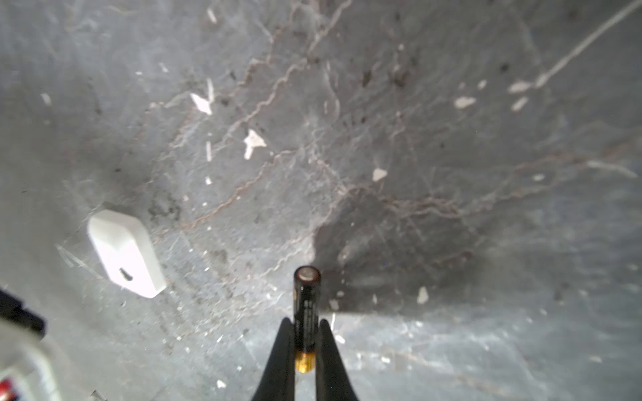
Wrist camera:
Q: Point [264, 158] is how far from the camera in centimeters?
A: The camera is 8.4cm from point [264, 158].
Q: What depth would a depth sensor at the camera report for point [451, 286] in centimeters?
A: I'd estimate 7.6cm.
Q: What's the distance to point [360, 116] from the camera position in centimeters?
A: Approximately 6.6cm.
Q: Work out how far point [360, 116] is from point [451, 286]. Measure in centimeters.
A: Roughly 6.1cm.
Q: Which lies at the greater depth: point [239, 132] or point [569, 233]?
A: Point [239, 132], I'd say.
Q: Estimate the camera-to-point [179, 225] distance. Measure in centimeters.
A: 12.1cm or so.
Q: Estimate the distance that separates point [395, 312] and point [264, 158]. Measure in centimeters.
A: 7.6cm
